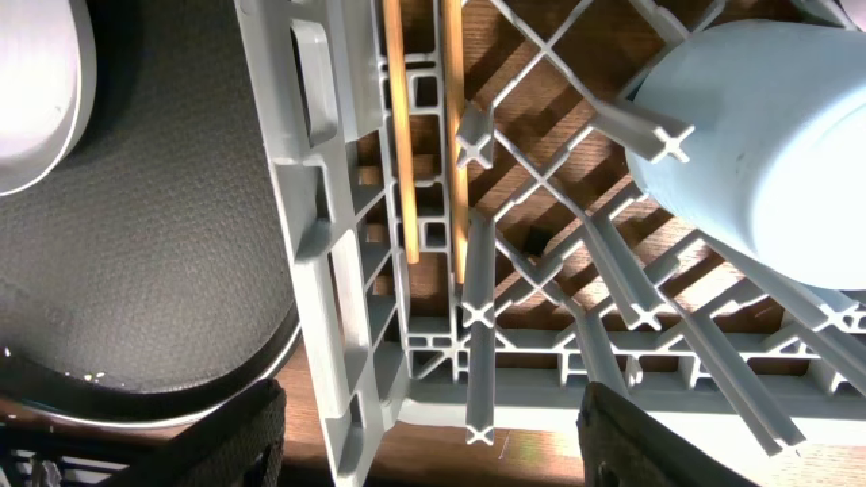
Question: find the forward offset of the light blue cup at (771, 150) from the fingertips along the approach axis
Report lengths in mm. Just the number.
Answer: 33

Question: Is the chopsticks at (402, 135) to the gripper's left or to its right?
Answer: left

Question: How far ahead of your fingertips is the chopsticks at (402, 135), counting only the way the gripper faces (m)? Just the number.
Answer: 0.129

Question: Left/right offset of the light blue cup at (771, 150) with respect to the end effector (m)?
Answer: right: 0.082

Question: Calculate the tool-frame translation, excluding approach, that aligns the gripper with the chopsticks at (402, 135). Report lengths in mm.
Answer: left: 13, then up: 32

